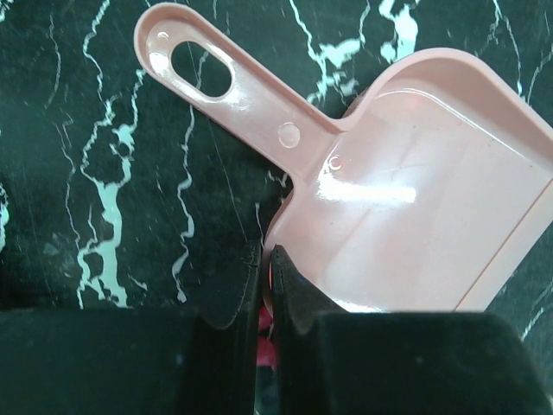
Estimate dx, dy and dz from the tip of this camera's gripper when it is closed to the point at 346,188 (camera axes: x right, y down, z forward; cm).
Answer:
(3.8, -2.8, 1.3)

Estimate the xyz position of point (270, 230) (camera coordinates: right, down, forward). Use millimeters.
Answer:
(0, 8, 143)

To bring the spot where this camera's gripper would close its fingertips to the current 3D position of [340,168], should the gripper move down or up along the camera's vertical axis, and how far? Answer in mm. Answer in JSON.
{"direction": "up", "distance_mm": 38}

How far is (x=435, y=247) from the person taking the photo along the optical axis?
0.173 meters

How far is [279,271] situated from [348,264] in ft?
0.238

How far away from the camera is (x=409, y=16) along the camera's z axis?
0.160 meters

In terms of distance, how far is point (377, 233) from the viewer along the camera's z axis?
16.9cm

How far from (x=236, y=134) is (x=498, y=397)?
117mm

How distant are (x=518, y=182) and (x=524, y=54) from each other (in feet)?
0.207

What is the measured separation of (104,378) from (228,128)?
0.363 feet

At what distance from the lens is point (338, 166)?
159 mm

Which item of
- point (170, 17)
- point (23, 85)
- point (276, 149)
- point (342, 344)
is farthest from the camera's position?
point (23, 85)

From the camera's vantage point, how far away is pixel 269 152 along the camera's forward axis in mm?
135

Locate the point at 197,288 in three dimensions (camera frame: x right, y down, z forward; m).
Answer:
(-0.037, 0.039, 0.171)

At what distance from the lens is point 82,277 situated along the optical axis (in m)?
0.168

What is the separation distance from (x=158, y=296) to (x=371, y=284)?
0.108 m

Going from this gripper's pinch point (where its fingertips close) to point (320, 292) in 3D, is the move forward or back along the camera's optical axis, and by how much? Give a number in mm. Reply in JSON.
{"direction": "back", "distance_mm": 59}

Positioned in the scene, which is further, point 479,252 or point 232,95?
point 479,252

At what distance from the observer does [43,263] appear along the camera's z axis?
6.55 inches

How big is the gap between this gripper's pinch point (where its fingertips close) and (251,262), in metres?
0.033

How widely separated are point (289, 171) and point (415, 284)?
95 mm

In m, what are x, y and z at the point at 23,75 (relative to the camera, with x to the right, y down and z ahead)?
(-0.115, -0.063, 0.157)

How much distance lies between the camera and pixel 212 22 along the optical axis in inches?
6.19

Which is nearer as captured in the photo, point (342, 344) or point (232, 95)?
point (342, 344)

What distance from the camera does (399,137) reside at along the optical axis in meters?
0.160

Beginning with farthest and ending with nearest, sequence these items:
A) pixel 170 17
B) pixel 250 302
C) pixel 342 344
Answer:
pixel 170 17 → pixel 250 302 → pixel 342 344

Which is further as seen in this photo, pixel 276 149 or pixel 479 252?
pixel 479 252
